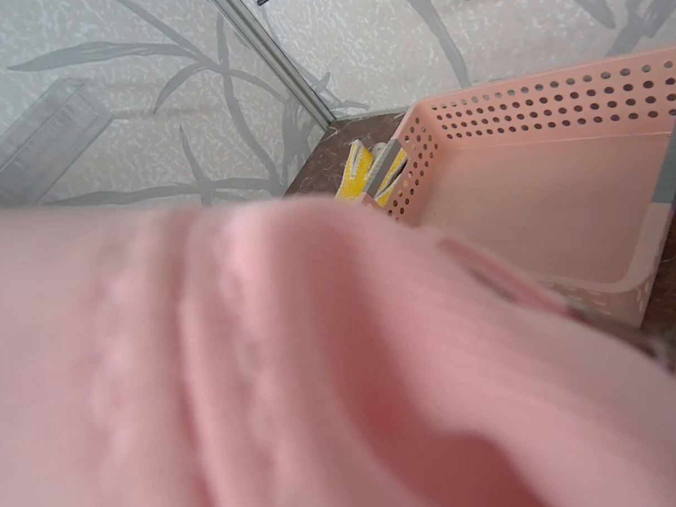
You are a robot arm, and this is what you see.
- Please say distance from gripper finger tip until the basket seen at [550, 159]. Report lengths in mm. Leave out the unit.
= 401
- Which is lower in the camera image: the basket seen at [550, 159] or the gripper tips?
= the gripper tips
